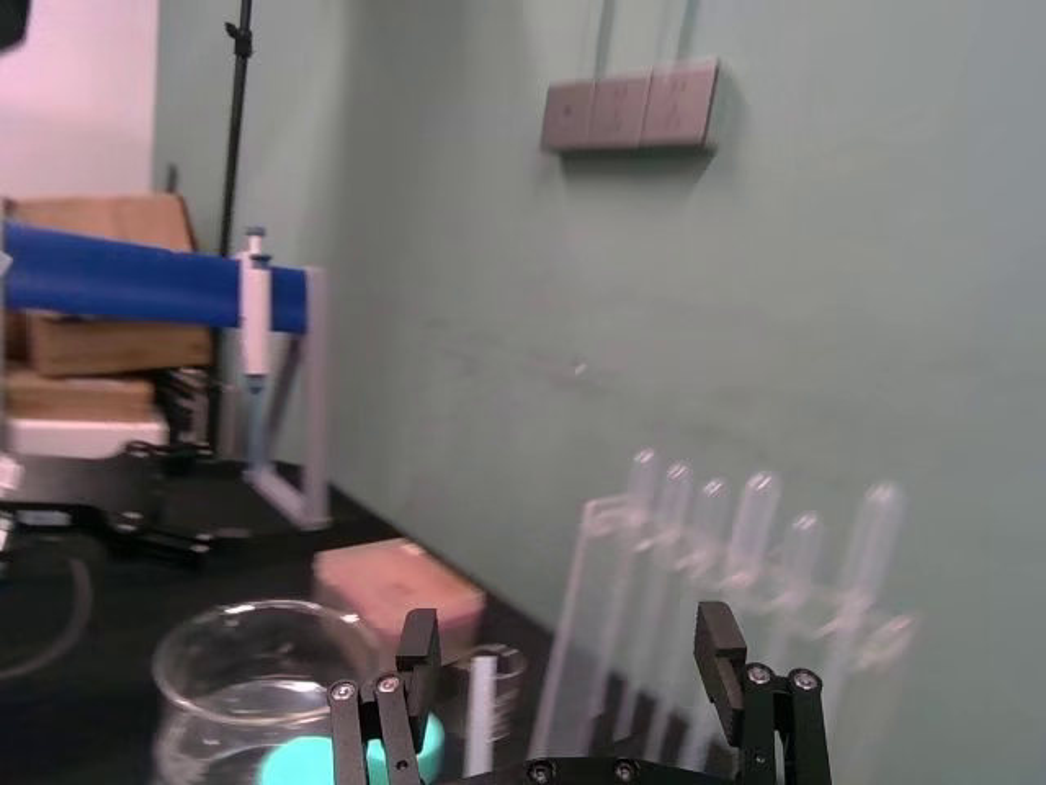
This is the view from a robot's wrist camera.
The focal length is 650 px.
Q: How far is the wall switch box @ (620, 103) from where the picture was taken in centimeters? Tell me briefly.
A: That's 80.1 cm.
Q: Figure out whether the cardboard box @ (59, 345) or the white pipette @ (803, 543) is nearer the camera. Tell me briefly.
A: I'd say the white pipette.
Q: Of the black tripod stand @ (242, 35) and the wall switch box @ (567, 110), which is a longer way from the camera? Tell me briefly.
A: My answer is the black tripod stand.
